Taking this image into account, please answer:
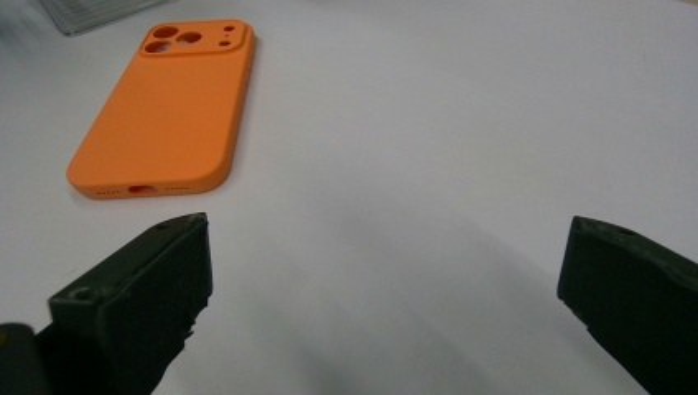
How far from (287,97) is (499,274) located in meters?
0.15

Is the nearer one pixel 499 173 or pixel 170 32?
pixel 499 173

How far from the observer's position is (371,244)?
0.15 meters

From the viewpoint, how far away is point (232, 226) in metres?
0.16

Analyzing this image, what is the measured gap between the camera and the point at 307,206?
0.17m

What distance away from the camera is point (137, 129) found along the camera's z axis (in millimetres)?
187

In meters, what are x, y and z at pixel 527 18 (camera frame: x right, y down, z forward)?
(0.137, -0.137, 0.272)

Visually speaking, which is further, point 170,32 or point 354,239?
point 170,32

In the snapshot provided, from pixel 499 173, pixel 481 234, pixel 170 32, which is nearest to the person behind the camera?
pixel 481 234

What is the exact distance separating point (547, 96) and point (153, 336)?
230mm

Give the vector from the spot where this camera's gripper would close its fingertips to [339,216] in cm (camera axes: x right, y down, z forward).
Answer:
(-1.3, 0.2, 5.0)

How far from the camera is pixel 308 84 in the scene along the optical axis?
0.746 ft

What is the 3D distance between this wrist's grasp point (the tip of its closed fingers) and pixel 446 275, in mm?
50

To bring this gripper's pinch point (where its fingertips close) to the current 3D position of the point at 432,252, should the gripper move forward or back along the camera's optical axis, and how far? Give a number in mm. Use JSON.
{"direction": "forward", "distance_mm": 37}

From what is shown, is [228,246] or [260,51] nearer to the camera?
[228,246]

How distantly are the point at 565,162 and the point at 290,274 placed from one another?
145mm

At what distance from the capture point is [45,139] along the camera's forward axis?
203 millimetres

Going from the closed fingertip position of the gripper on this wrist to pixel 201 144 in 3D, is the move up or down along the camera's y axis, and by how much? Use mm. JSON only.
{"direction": "up", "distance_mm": 33}

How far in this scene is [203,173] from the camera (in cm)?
16.6

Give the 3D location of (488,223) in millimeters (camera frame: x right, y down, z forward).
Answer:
(61, 11, 158)

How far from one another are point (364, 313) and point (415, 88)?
146mm

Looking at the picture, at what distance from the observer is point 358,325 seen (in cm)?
13.2

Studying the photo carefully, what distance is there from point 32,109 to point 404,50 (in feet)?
0.79

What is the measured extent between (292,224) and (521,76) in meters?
0.17

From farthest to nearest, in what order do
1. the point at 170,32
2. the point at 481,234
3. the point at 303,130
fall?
the point at 170,32
the point at 303,130
the point at 481,234

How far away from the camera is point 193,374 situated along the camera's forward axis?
123mm

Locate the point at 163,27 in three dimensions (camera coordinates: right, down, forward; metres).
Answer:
(-0.130, -0.120, 0.250)
